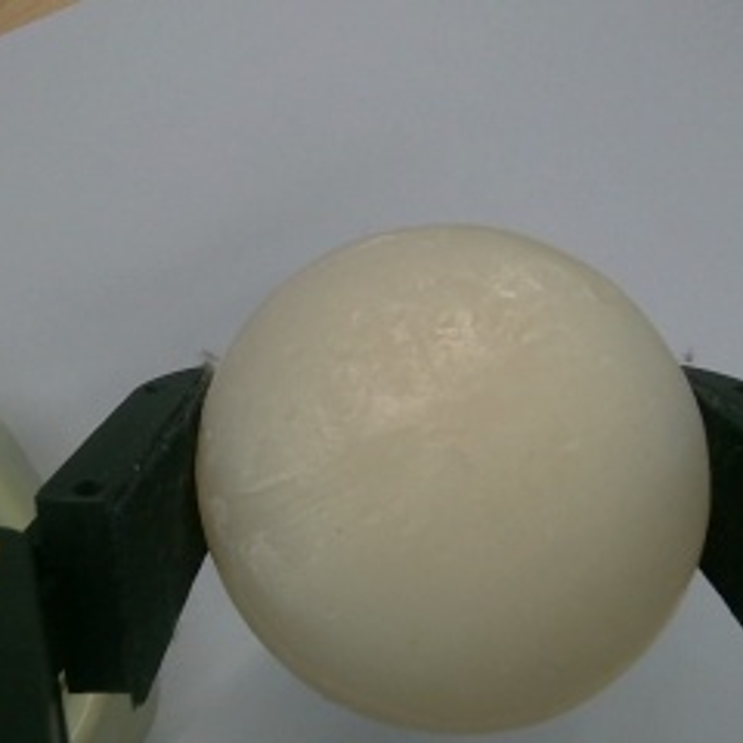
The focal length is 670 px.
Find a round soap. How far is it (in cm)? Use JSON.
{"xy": [453, 462], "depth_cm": 7.3}
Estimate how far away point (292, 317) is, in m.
0.085
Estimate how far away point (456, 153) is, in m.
0.264
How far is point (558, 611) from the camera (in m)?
0.071
